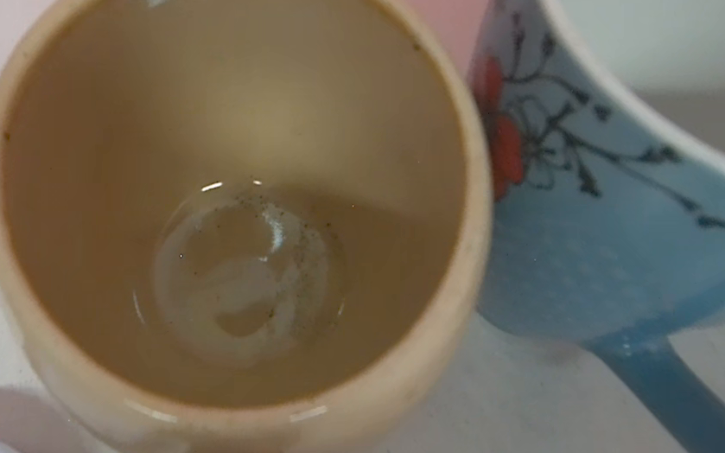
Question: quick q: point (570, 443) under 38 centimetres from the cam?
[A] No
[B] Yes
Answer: [B] Yes

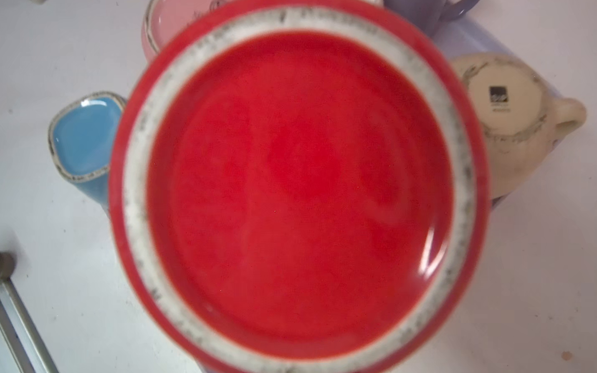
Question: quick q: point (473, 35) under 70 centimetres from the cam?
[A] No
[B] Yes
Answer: [B] Yes

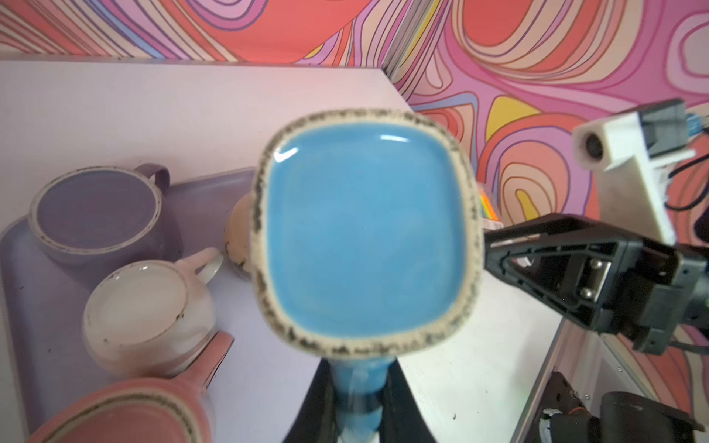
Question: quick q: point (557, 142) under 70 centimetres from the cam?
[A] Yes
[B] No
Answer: [A] Yes

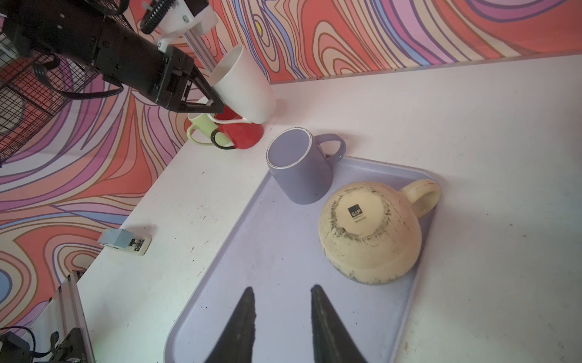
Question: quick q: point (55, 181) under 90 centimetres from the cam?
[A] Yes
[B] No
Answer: [A] Yes

